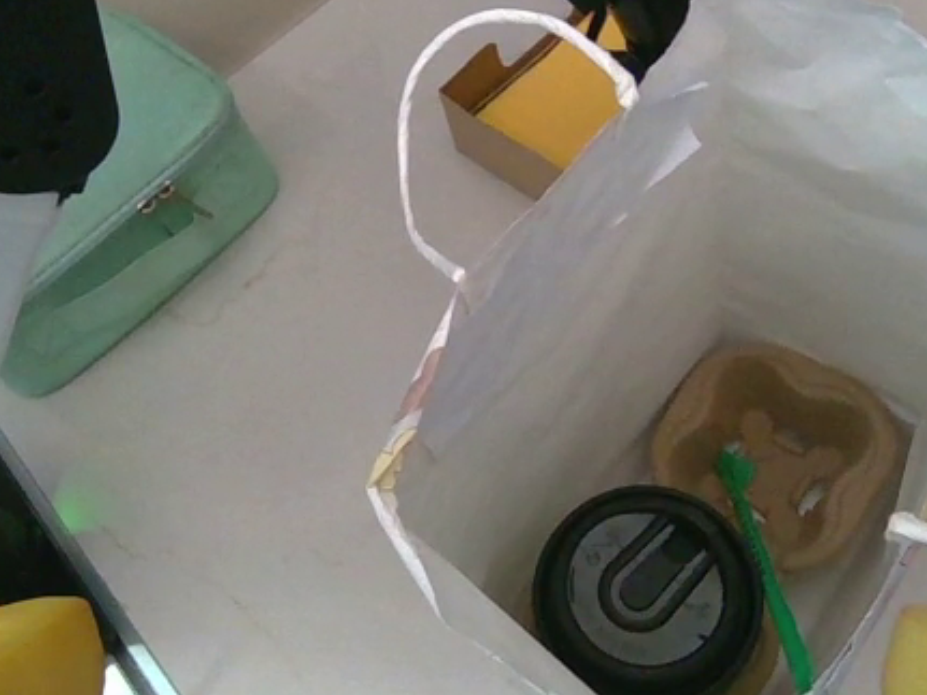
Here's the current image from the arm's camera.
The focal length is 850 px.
1. Turned upside down by a half turn, would the image show the black round lid at column 648, row 601 in its left half?
A) no
B) yes
B
2. To bring the green stirrer at column 771, row 579 within the gripper's grasp, should the gripper travel toward the camera image's left side?
A) yes
B) no
B
3. Suppose a robot must pull the green stirrer at column 771, row 579, not push it, so it lines up with the image centre. Which side of the green stirrer at column 771, row 579 should the gripper hold, right or left?
A) left
B) right
A
4. Would the left arm have the shorter reach to the cardboard tray at column 809, row 450, if arms stood at the photo's left and right edges?
A) no
B) yes
A
